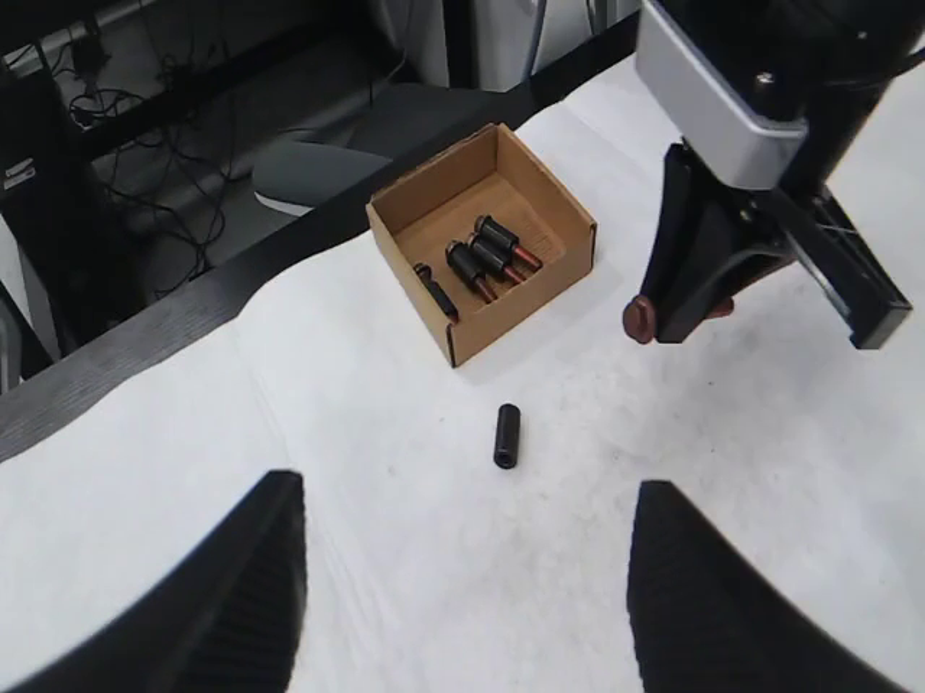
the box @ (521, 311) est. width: 15.1cm
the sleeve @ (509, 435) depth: 46.4cm
